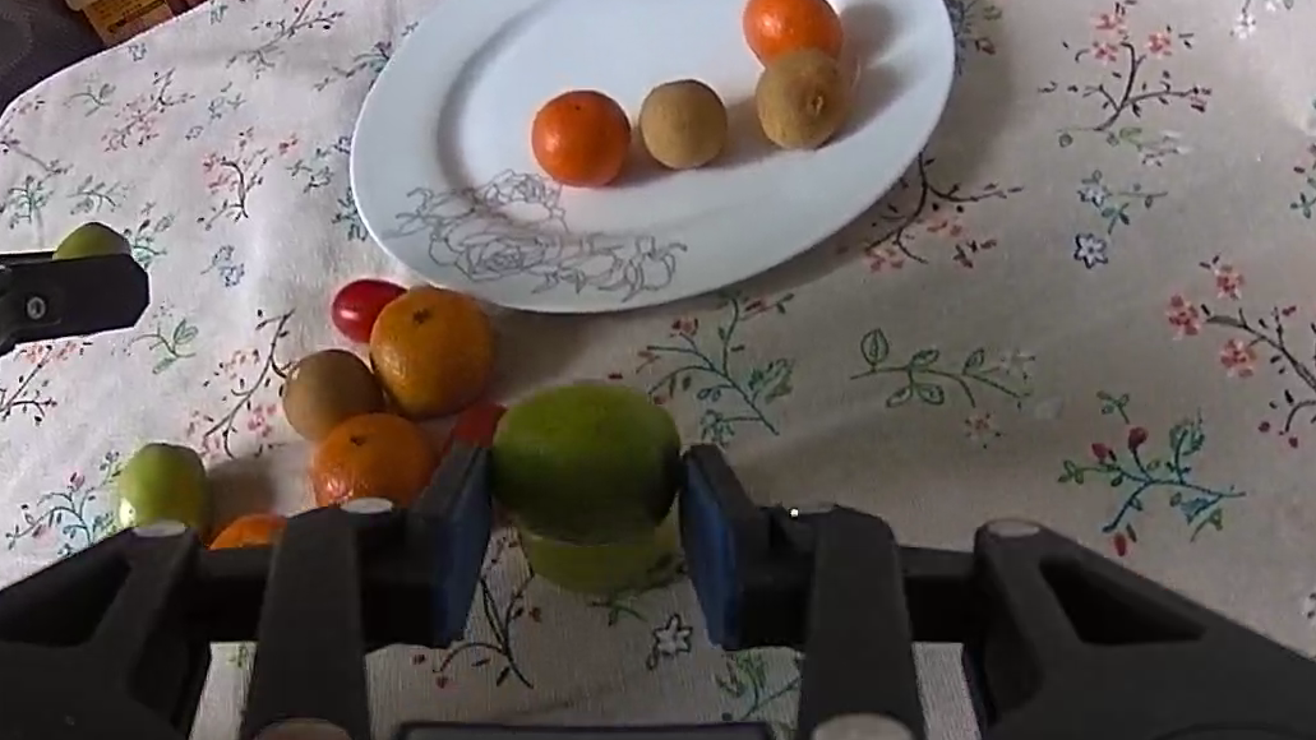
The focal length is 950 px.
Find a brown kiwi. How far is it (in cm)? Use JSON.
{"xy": [802, 95], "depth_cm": 26.3}
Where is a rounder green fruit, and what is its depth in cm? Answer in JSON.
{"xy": [582, 463], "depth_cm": 13.8}
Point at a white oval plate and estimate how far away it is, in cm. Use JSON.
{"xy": [632, 3], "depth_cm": 35.2}
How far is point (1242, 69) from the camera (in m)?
0.246
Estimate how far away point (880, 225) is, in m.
0.252
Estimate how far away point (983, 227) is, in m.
0.237
